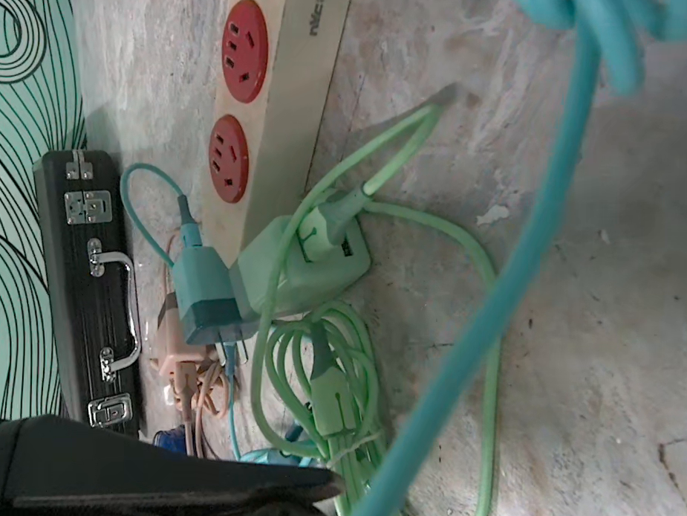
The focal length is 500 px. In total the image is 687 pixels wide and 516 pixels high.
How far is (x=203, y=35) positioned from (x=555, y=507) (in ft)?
0.919

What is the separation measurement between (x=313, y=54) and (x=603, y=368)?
0.141 m

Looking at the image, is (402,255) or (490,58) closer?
(490,58)

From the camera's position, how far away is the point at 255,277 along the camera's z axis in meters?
0.194

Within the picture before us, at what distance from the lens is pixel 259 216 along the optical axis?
0.228 m

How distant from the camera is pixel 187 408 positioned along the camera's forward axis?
12.04 inches

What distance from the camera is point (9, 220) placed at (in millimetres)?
590

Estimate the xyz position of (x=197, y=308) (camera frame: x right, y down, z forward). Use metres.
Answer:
(-0.076, 0.024, 0.250)

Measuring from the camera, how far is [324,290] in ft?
0.649

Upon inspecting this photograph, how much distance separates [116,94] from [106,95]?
33mm

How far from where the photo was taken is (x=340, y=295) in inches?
8.42

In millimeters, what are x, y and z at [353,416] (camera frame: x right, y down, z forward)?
(3, 56, 192)

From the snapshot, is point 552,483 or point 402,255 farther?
point 402,255

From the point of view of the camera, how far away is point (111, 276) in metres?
0.475

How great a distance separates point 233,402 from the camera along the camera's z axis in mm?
318

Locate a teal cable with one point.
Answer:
(518, 282)

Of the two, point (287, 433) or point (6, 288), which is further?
point (6, 288)

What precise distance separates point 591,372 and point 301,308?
0.103 m
